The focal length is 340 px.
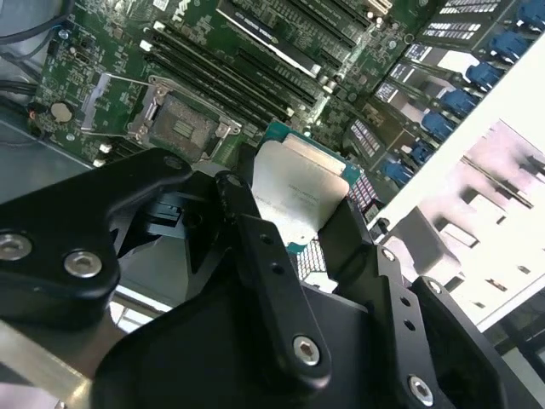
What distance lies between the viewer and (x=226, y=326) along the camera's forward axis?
0.068 metres

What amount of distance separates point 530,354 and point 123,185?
1.744 meters

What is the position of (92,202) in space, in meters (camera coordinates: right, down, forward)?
(-0.040, 0.000, 0.075)

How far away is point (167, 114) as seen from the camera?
13.74 inches

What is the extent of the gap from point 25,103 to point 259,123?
257 mm

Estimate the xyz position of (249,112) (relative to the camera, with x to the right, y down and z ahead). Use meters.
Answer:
(-0.023, -0.094, 0.349)

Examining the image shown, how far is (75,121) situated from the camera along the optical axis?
355 millimetres

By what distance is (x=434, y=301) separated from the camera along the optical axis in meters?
0.105

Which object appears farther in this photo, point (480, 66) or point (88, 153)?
point (88, 153)

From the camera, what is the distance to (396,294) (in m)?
0.094

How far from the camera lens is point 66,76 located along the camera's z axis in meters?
0.334

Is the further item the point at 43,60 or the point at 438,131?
the point at 43,60

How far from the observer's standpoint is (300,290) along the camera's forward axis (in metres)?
0.076

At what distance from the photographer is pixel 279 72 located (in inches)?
13.03

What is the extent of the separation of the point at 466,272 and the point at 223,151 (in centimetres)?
37.7

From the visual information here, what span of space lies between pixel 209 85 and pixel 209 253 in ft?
0.899

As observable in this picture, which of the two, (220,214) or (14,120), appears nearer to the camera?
(220,214)
